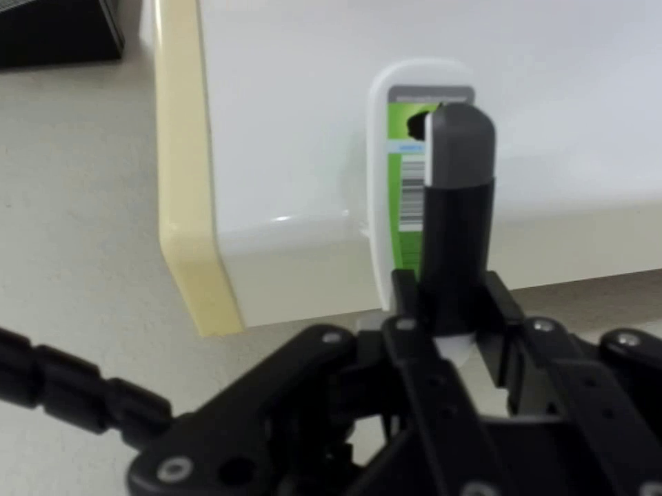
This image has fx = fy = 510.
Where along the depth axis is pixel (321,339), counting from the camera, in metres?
~0.118 metres.
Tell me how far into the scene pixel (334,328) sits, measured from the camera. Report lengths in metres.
~0.121 metres.
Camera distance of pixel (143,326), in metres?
~0.416 metres.
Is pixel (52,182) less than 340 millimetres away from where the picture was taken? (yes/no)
No.
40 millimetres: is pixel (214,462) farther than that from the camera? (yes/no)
Yes.
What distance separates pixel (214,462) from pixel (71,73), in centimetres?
~62.4 centimetres.
